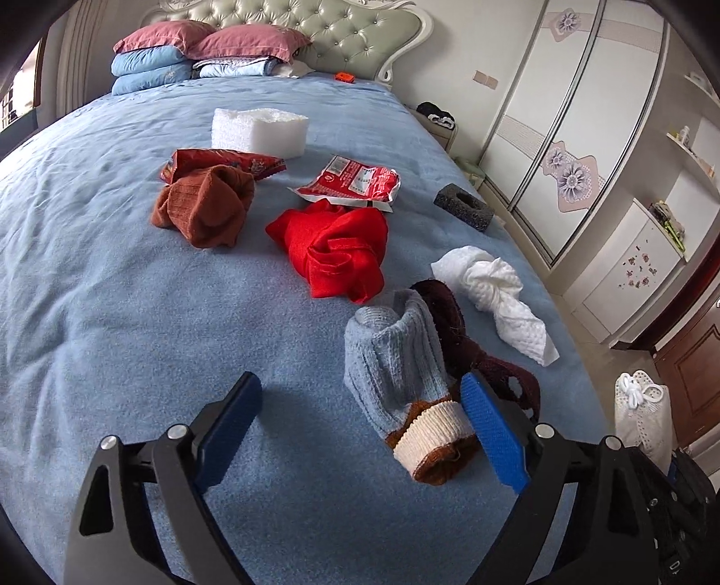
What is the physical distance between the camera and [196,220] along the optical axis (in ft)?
0.455

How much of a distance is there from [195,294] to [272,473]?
100 millimetres

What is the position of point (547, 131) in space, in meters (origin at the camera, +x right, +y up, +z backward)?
(1.123, 1.024, -1.146)

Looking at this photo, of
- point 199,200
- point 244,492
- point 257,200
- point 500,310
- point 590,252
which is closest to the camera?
point 244,492

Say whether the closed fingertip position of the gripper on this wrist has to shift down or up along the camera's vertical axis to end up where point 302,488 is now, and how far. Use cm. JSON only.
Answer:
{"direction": "down", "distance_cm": 3.6}

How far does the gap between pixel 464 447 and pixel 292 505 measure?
0.225ft

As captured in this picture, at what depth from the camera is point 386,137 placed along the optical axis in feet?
1.482

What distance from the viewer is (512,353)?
0.548ft

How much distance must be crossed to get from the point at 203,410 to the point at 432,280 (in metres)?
0.124

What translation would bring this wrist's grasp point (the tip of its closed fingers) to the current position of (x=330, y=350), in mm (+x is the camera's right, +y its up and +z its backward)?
(-15, 11, -2)

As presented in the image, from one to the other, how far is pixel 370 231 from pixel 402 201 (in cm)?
16.9

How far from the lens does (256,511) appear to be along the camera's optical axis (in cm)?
7.4

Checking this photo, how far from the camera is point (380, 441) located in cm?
10.7

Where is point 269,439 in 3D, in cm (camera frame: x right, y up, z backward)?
(-3.6, -5.5, -9.6)

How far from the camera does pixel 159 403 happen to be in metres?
0.090

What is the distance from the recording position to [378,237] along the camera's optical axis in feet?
0.419

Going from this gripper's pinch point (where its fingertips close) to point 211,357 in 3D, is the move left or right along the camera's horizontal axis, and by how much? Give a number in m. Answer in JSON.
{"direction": "left", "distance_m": 0.069}

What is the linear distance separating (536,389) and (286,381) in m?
0.119

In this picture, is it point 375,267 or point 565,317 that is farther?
point 565,317

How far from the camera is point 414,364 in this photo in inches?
4.23

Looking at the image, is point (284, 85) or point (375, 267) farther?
point (284, 85)

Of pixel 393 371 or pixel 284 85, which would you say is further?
pixel 284 85

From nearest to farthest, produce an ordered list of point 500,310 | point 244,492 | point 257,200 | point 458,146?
point 244,492
point 500,310
point 257,200
point 458,146

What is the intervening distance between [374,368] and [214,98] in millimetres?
778

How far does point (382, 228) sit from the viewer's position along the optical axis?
0.133m

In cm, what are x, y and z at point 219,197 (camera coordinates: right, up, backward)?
(-8.4, 6.1, -14.0)

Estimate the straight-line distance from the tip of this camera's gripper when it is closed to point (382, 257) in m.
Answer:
0.057
